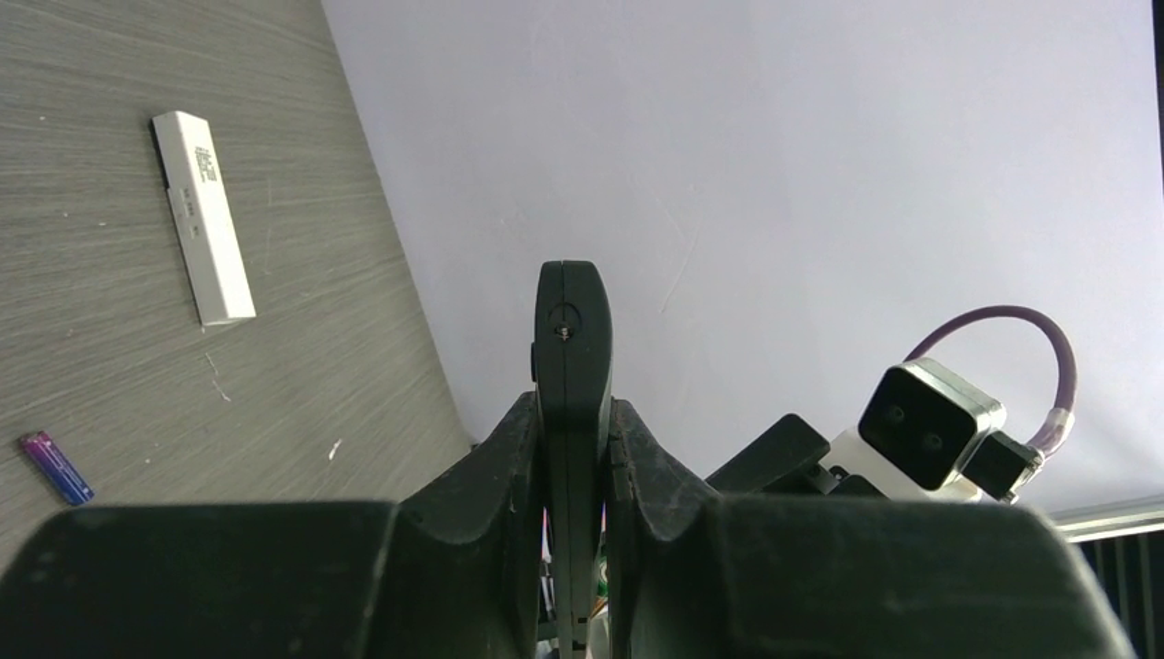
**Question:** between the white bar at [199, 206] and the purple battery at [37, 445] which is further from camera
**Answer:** the white bar

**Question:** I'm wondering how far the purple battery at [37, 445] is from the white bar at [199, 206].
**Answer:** approx. 18.9cm

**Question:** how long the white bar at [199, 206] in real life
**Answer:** approx. 15.3cm

